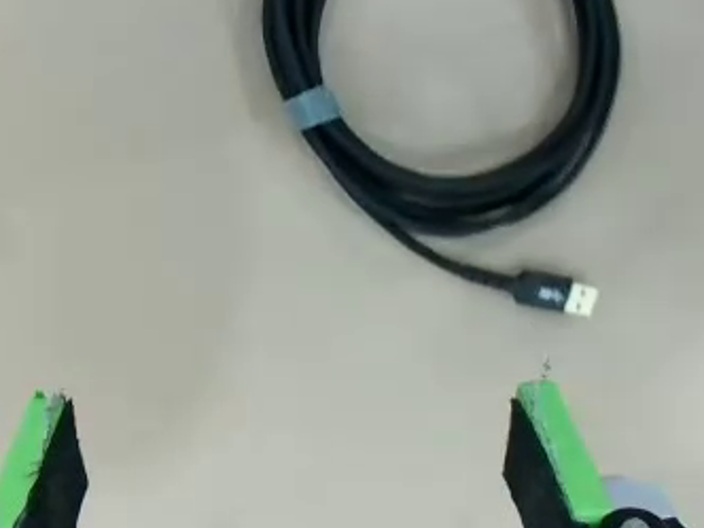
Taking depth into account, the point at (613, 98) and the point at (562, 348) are 105 mm apart.
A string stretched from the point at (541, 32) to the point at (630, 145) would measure 62 mm.
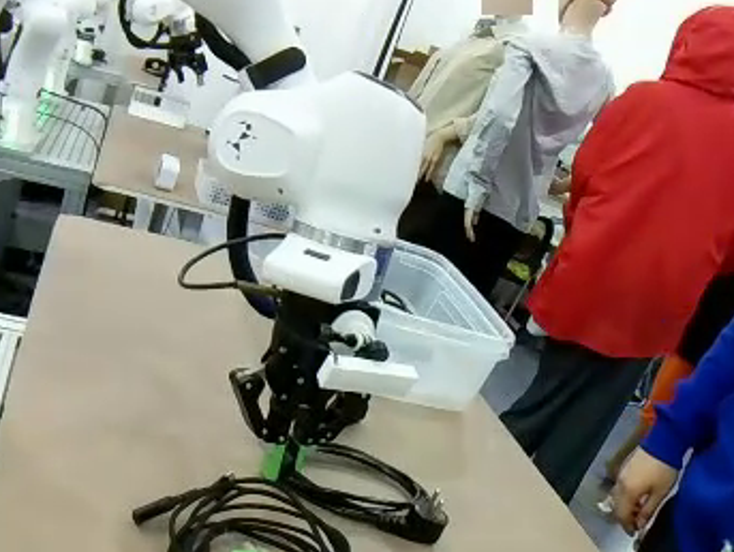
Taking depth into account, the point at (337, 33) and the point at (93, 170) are 2375 mm apart.
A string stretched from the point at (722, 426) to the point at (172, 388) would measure 651 mm.
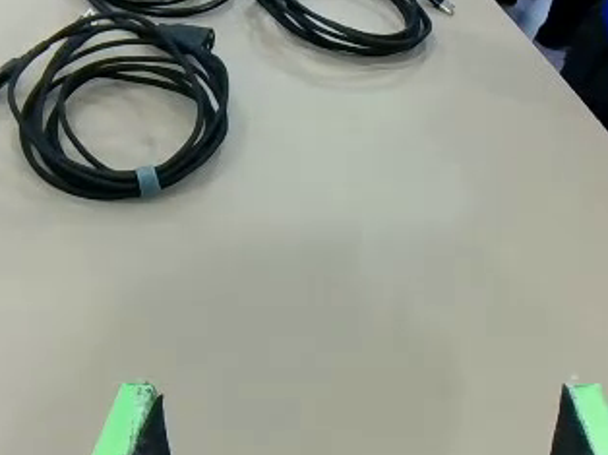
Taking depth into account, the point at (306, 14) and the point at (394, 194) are 174 mm apart.
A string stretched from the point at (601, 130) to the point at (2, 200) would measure 463 mm.
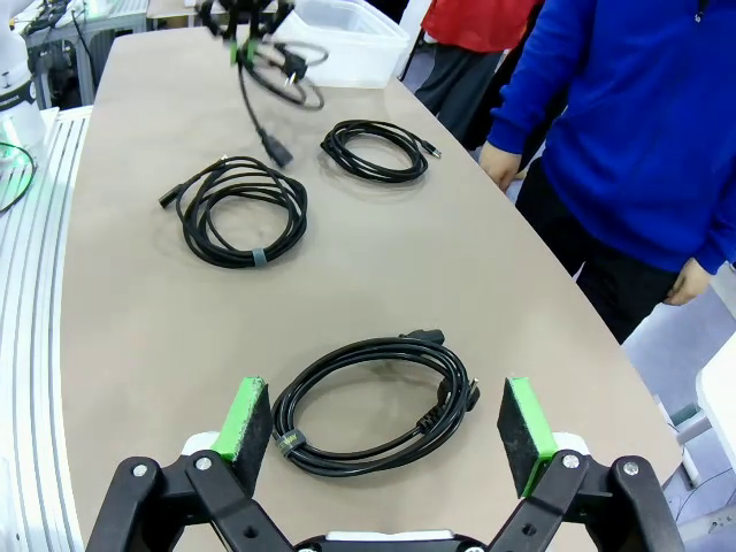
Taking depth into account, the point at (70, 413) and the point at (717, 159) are 812 mm apart.
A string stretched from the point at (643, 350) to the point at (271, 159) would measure 2019 mm.
